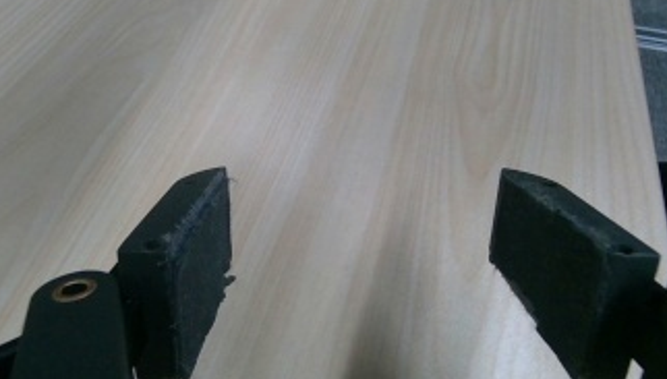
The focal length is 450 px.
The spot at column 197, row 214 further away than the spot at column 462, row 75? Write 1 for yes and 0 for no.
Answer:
0
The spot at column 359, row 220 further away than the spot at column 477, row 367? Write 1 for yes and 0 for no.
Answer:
1
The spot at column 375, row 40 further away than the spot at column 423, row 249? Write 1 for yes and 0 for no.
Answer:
1
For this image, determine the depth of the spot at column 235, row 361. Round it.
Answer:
around 14 cm
